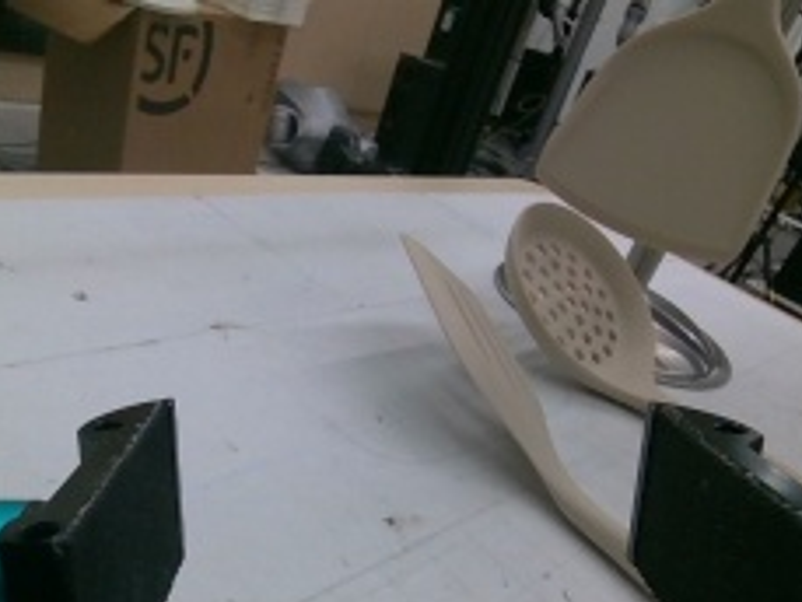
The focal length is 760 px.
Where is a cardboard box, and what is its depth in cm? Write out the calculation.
Location: (159, 78)
Edges: (42, 85), (273, 89)
Apparent span = √((273 - 42)² + (89 - 85)²) = 231 px
True span ≈ 55.0 cm
Distance from the camera = focal length · true span / apparent span = 760 · 55.0 / 231 = 181.0 cm
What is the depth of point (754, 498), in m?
0.078
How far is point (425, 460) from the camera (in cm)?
27.7
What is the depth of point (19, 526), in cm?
7.0
